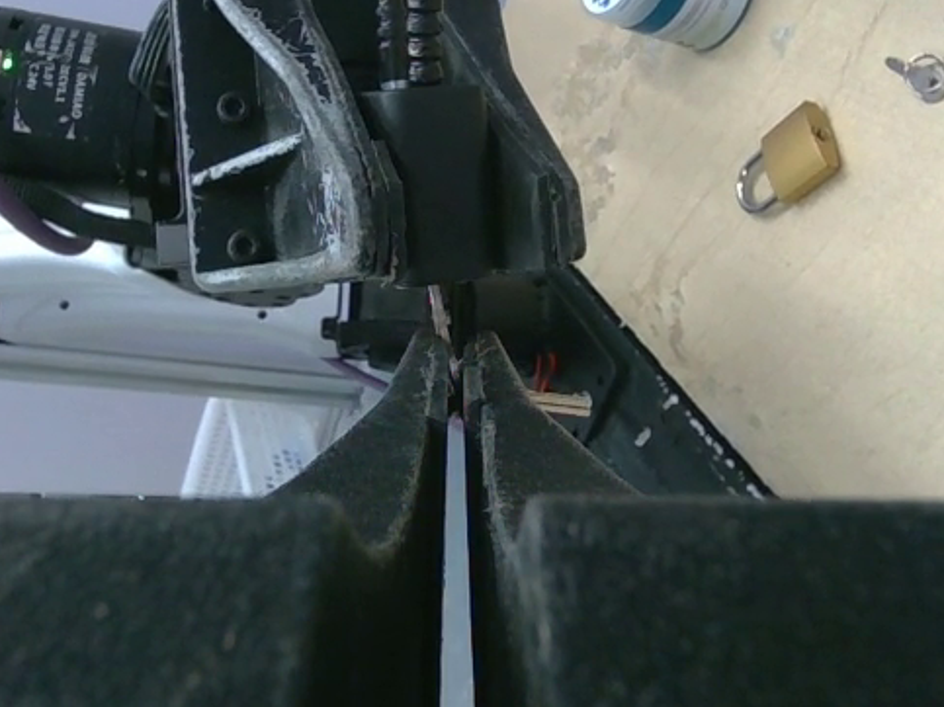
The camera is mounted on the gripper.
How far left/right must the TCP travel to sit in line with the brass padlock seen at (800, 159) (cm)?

Best guess: 15.1 cm right.

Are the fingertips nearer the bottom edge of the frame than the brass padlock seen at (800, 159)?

Yes.

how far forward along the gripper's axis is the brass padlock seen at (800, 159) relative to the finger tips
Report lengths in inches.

It's 7.5 in.

